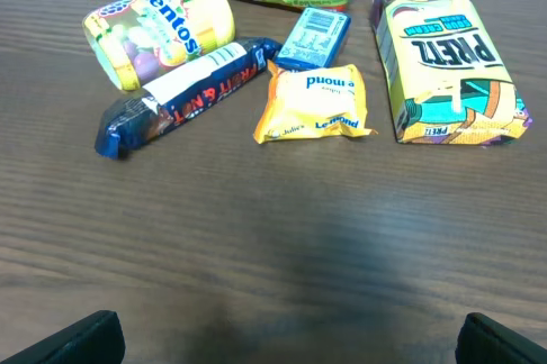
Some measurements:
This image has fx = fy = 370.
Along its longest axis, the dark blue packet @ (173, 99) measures 0.143 m.
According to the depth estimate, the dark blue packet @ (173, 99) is 0.235 m from the camera.
